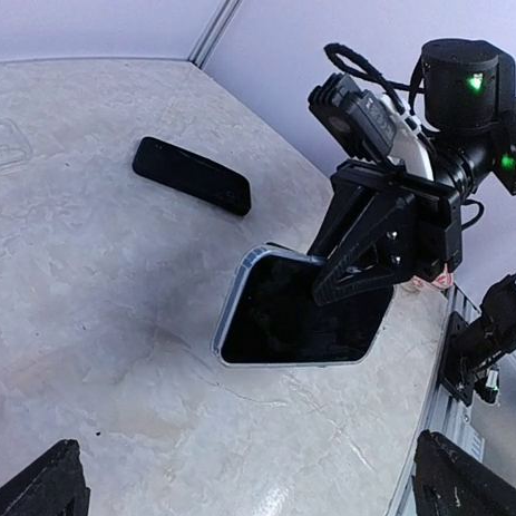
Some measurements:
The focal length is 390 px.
How far left or right of the fingertips is the phone @ 162,162?

Left by 0.096 m.

What's the z-distance of the phone @ 162,162 from the camera?

0.448 m.

